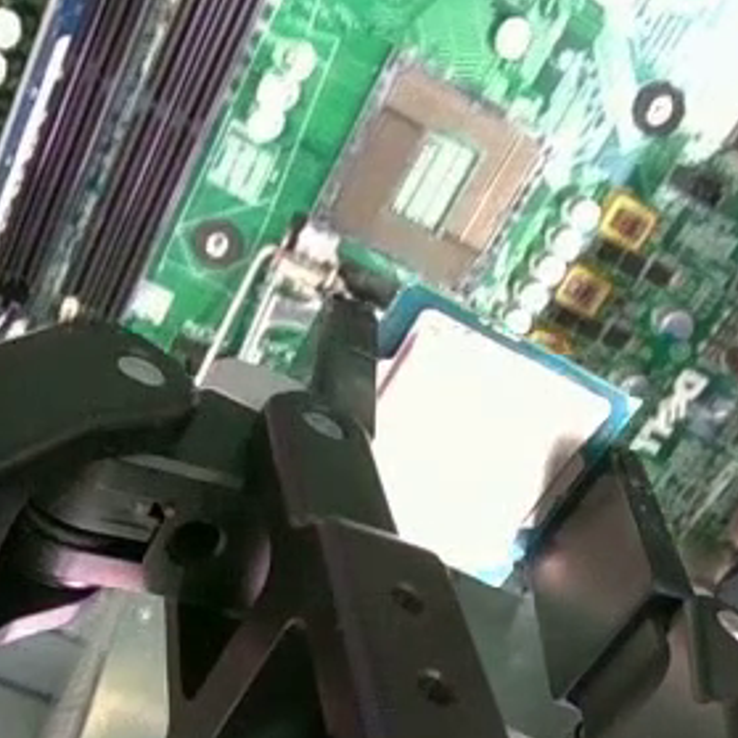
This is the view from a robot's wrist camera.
Scanning upward from the bottom edge of the image, which of the cpu or the socket do you hit last?
the socket
Of the cpu and the socket, is the socket the one that isn't nearer the camera?
yes
If the cpu were pushed sideways toward the image's middle, would it go right or left?
left
Towing the cpu and the socket away from the lens together, is the socket the trailing one?
no
